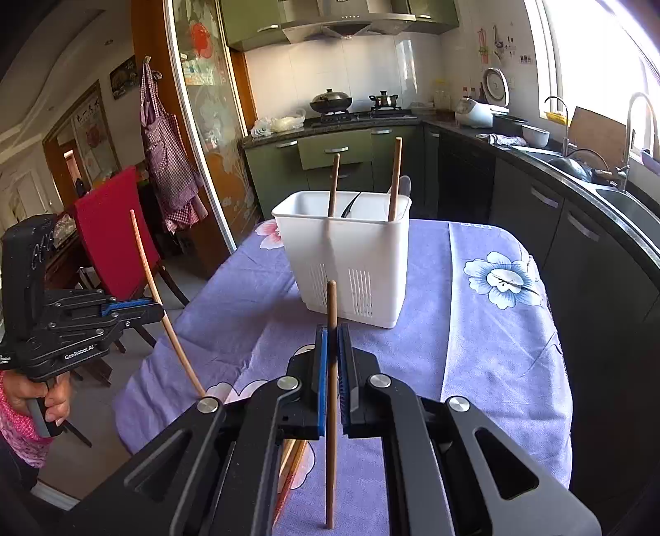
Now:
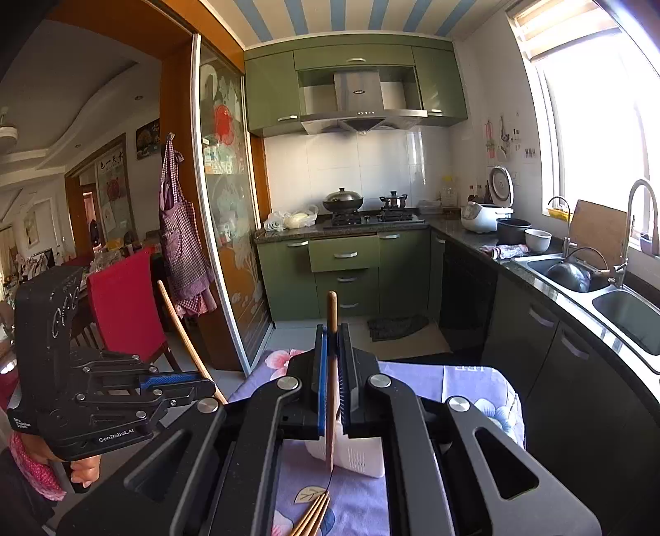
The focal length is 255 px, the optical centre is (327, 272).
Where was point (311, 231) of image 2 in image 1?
[299, 131]
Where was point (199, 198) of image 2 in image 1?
[182, 109]
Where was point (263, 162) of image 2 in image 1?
[246, 75]
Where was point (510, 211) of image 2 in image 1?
[506, 110]
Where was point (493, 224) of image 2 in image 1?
[489, 119]
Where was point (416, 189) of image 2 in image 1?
[407, 95]
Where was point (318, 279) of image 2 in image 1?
[310, 177]
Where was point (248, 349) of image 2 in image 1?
hidden
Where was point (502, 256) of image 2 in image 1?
[499, 142]
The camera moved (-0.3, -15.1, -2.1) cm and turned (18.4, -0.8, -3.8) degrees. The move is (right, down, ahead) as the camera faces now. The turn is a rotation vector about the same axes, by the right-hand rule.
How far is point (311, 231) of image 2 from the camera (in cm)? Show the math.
Same point in image 1: (299, 131)
Lens distortion: too large to triangulate
Depth by eye ≈ 178.7 cm
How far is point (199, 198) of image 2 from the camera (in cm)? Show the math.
Same point in image 1: (182, 109)
Lens distortion: too large to triangulate
Depth by eye ≈ 112.2 cm
